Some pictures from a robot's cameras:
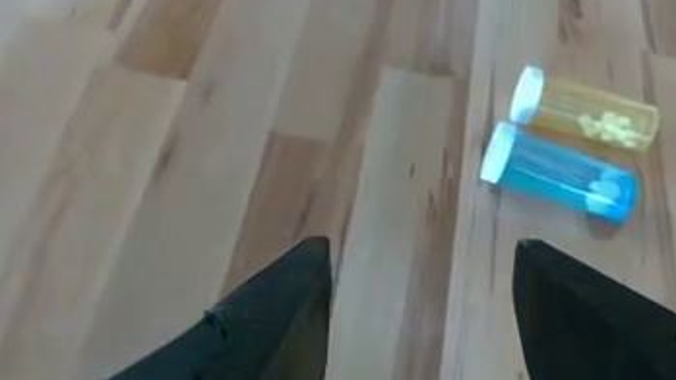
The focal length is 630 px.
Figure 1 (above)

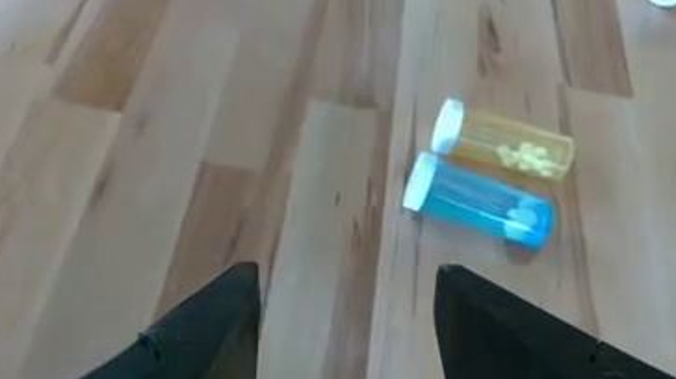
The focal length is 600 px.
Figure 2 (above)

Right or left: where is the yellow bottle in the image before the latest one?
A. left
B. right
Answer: B
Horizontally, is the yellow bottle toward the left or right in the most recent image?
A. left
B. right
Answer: B
